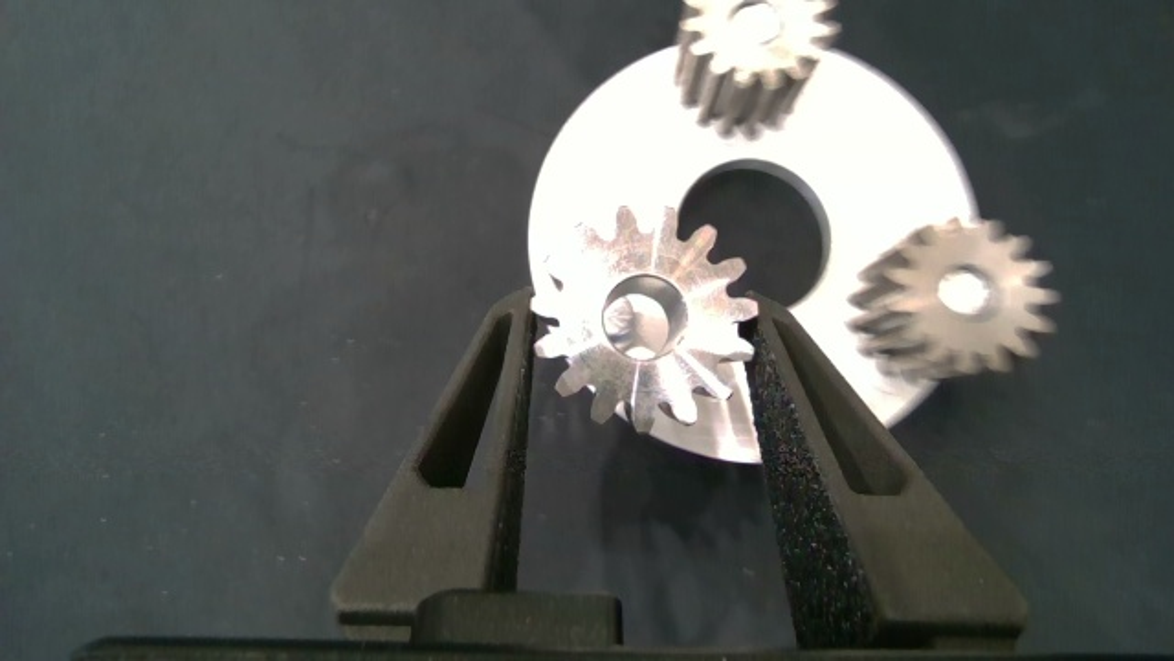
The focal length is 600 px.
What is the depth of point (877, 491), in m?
0.083
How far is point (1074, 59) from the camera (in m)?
0.208
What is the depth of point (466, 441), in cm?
9.0
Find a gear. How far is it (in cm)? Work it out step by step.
Pixel: (670, 314)
Endpoints: (644, 232), (644, 432)
Span in the image = 432 − 232 = 200 px
Actual span ≈ 3.6 cm
Depth = focal length × actual span ÷ span in the image = 600 × 3.6 ÷ 200 = 10.8 cm
